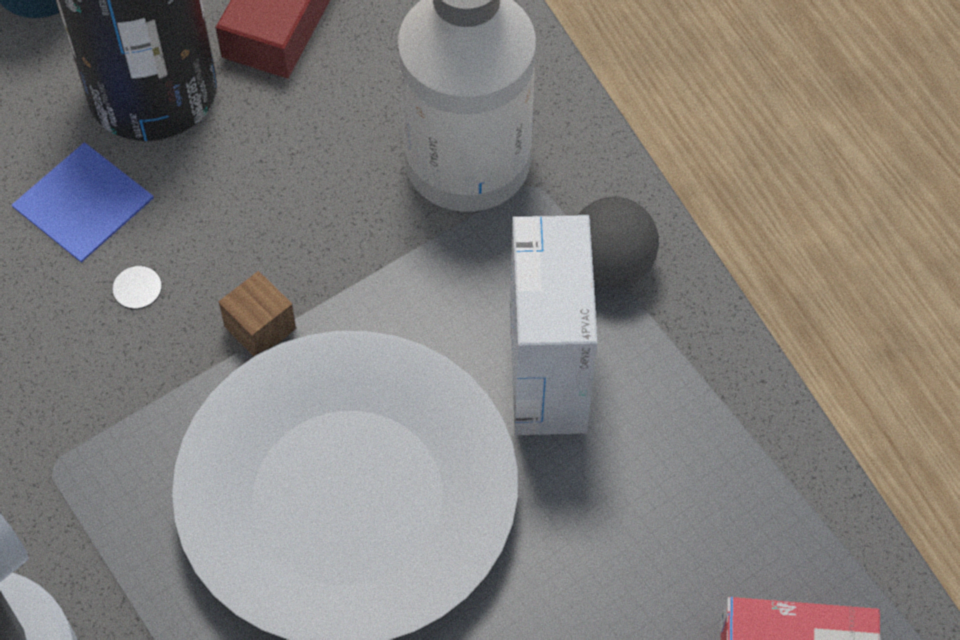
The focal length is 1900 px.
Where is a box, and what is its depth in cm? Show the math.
Position in the image: (552, 324)
Opposite edges: (510, 326), (595, 324)
Size in the image = sqrt((595 - 510)^2 + (326 - 324)^2) = 85 px
Actual size ≈ 3.8 cm
Distance from the camera = focal length * actual size / size in the image = 1900 * 3.8 / 85 = 84.9 cm
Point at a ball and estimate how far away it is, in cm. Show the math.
Position in the image: (620, 241)
Opposite edges: (611, 197), (631, 282)
Size in the image = sqrt((631 - 611)^2 + (282 - 197)^2) = 87 px
Actual size ≈ 4.1 cm
Distance from the camera = focal length * actual size / size in the image = 1900 * 4.1 / 87 = 89.5 cm
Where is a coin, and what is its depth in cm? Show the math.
Position in the image: (137, 288)
Opposite edges: (120, 304), (153, 271)
Size in the image = sqrt((153 - 120)^2 + (304 - 271)^2) = 47 px
Actual size ≈ 2.3 cm
Distance from the camera = focal length * actual size / size in the image = 1900 * 2.3 / 47 = 93.0 cm
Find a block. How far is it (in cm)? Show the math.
Position in the image: (257, 314)
Opposite edges: (236, 288), (279, 341)
Size in the image = sqrt((279 - 236)^2 + (341 - 288)^2) = 68 px
Actual size ≈ 3.2 cm
Distance from the camera = focal length * actual size / size in the image = 1900 * 3.2 / 68 = 89.4 cm
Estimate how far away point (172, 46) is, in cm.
89.1
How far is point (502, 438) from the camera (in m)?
0.847
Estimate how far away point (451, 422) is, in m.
0.860
